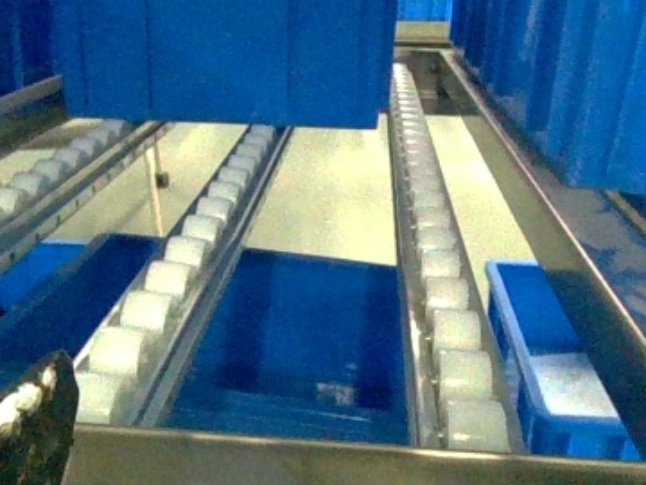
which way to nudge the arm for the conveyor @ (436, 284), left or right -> right
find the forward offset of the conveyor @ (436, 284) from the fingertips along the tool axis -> 23.1 cm
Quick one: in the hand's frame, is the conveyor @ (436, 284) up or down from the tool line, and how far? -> down by 15.5 cm
